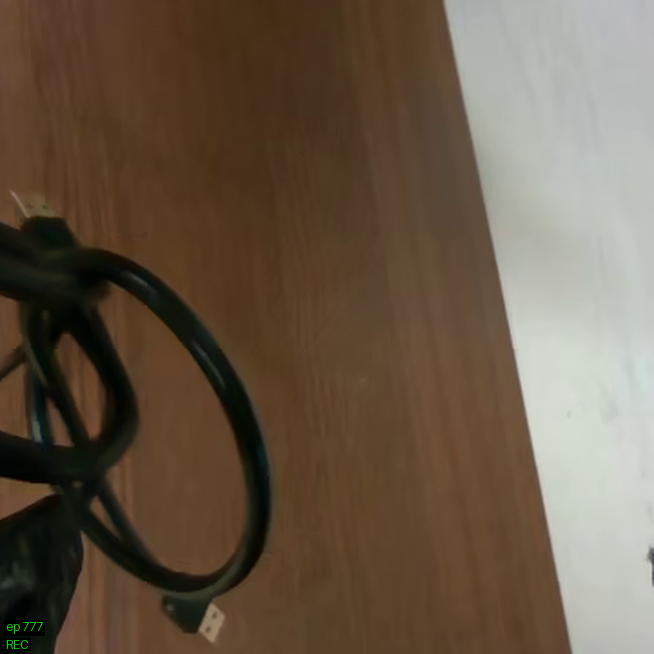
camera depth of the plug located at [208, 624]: 39.5 cm
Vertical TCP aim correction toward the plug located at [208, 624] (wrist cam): down
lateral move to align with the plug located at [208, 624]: left by 11.4 cm
